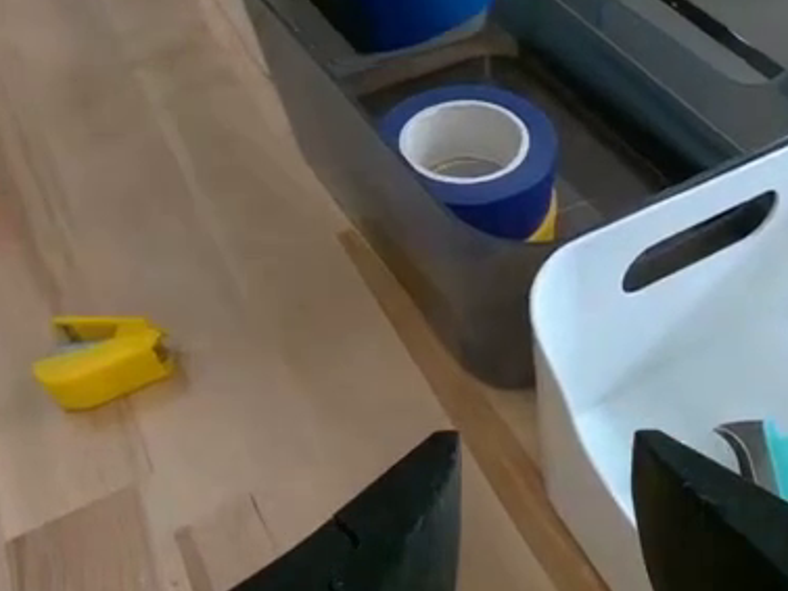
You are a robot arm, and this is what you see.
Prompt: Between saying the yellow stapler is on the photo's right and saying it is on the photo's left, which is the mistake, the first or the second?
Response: the first

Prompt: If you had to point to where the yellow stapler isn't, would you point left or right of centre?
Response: right

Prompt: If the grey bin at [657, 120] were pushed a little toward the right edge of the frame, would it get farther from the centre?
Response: yes

